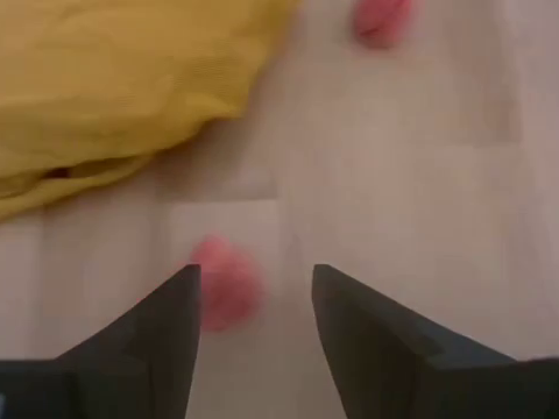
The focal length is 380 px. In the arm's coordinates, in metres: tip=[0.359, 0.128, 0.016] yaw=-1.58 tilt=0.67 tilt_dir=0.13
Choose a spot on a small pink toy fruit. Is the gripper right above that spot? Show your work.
Small pink toy fruit: at (226, 279)
Going straight down, the gripper lands at: (263, 287)
Error right in the image ~ -0.012 m
Error up in the image ~ 0.001 m
Image right, in the arm's axes = (cos(yaw), sin(yaw)) = (cos(-1.58), sin(-1.58)) = (-0.009, -1.000)
Image up, in the arm's axes = (-sin(yaw), cos(yaw)) = (1.000, -0.009)
Move = error right * image right + error up * image up = -0.012 * (-0.009, -1.000) + 0.001 * (1.000, -0.009) = (0.001, 0.012) m
New position = tip + move = (0.359, 0.128) + (0.001, 0.012) = (0.360, 0.140) m
Distance to move = sqrt(0.001**2 + 0.012**2) = 0.012 m
Lined up (within 0.02 m)? 0.012 < 0.02, so yes
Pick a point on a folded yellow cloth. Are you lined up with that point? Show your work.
Folded yellow cloth: at (43, 82)
Going straight down, the gripper lands at: (263, 287)
Error right in the image ~ -0.070 m
Error up in the image ~ 0.063 m
Image right, in the arm's axes = (cos(yaw), sin(yaw)) = (cos(-1.58), sin(-1.58)) = (-0.009, -1.000)
Image up, in the arm's axes = (-sin(yaw), cos(yaw)) = (1.000, -0.009)
Move = error right * image right + error up * image up = -0.070 * (-0.009, -1.000) + 0.063 * (1.000, -0.009) = (0.064, 0.069) m
New position = tip + move = (0.359, 0.128) + (0.064, 0.069) = (0.423, 0.197) m
Distance to move = sqrt(0.064**2 + 0.069**2) = 0.094 m
Lined up (within 0.02 m)? 0.094 >= 0.02, so no
